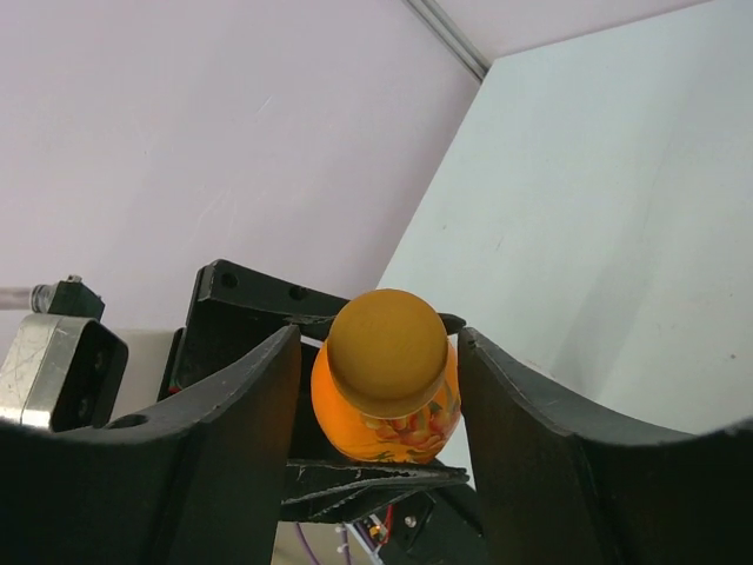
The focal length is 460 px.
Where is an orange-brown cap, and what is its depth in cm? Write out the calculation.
Pixel: (388, 338)
Edges: (387, 290), (387, 417)
Size in the image = 417 − 290 = 127 px
Physical size ≈ 4.1 cm
Depth = focal length × physical size / size in the image = 460 × 4.1 / 127 = 14.9 cm
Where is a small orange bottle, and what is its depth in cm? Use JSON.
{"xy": [385, 394], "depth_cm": 14.0}
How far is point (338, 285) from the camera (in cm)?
90.5
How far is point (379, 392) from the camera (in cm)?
14.0
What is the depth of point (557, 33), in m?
0.780
